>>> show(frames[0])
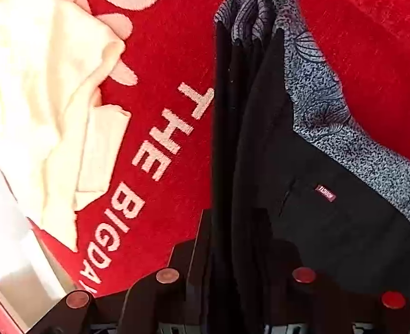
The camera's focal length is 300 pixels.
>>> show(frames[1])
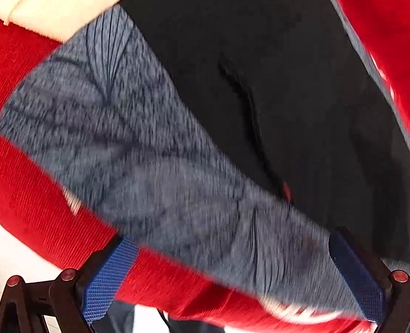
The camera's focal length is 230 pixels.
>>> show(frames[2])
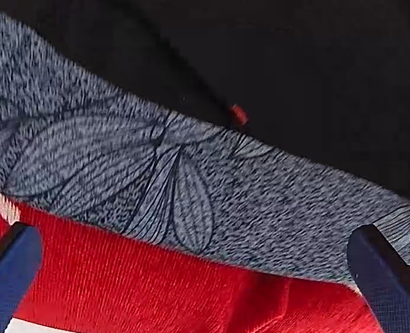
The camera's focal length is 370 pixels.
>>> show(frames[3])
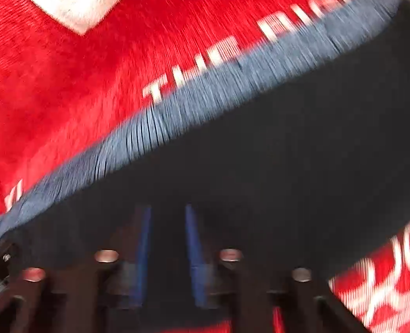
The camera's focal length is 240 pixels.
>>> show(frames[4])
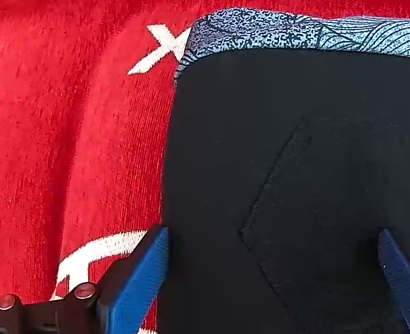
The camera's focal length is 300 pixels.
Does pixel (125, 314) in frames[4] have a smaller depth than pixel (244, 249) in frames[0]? yes
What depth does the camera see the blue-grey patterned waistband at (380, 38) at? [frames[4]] 14.0cm
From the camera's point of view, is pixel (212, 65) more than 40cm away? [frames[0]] no
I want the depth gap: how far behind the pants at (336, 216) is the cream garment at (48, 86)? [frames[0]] 10.3cm
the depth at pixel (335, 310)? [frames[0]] 6.7cm
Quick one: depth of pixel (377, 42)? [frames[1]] 25.6cm
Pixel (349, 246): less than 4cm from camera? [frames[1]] no
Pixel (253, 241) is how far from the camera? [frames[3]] 14.3cm
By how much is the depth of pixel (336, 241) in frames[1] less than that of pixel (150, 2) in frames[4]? 14.8cm
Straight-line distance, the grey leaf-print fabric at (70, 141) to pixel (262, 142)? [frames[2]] 7.5cm
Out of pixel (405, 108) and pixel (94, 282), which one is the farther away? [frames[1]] pixel (405, 108)
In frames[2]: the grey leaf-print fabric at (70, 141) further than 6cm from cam yes
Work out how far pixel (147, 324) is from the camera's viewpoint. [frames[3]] 16.0cm
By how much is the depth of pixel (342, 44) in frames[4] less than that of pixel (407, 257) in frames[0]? 5.4cm
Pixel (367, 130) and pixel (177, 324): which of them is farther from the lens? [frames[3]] pixel (177, 324)
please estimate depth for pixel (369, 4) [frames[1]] 21.3cm
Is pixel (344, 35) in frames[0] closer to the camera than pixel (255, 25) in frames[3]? no
